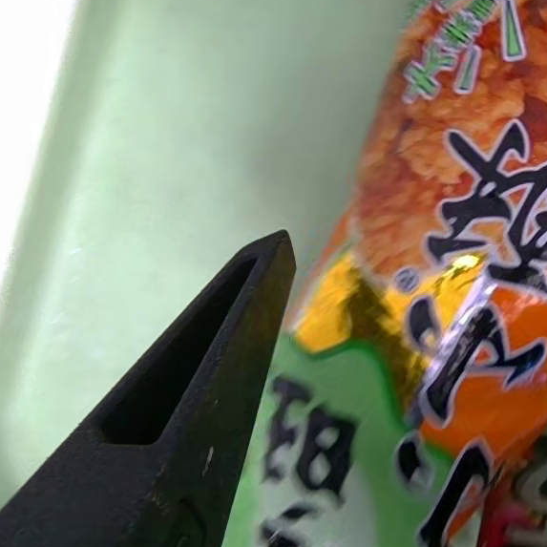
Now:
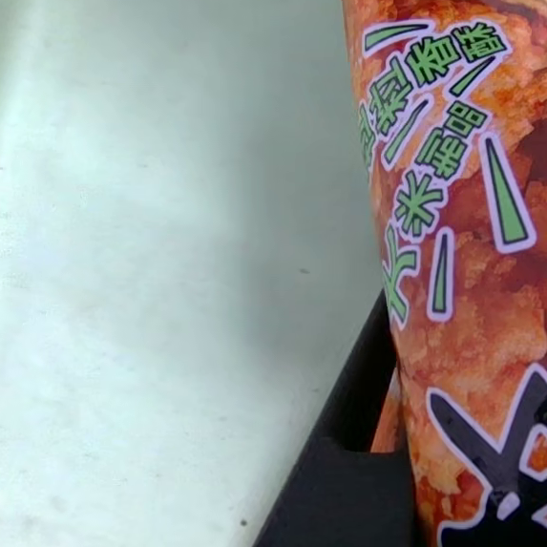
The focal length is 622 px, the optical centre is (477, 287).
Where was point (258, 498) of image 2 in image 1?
hidden
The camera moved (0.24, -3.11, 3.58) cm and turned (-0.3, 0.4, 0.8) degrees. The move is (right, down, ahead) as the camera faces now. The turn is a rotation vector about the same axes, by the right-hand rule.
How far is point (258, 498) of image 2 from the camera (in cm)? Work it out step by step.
In image 1: hidden, so can't triangulate
Depth ≈ 14.4 cm
